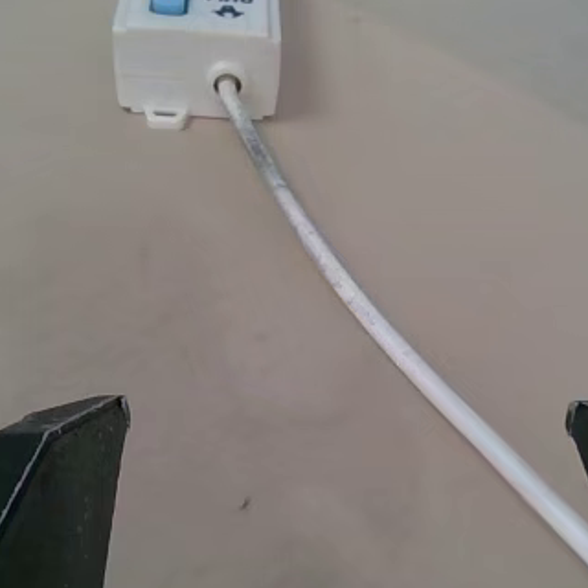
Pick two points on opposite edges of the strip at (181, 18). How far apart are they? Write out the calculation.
Actual size ≈ 5.6 cm
Endpoints: (114, 18), (280, 18)
Size in the image = 280 − 114 = 166 px
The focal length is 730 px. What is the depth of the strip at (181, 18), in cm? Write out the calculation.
Distance from the camera = focal length × actual size ÷ size in the image = 730 × 5.6 ÷ 166 = 24.6 cm
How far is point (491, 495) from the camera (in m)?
0.197
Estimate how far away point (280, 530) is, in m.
0.181
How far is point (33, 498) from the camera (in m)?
0.069
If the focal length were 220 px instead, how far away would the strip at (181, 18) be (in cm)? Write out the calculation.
Distance from the camera = focal length × actual size ÷ size in the image = 220 × 5.6 ÷ 166 = 7.4 cm
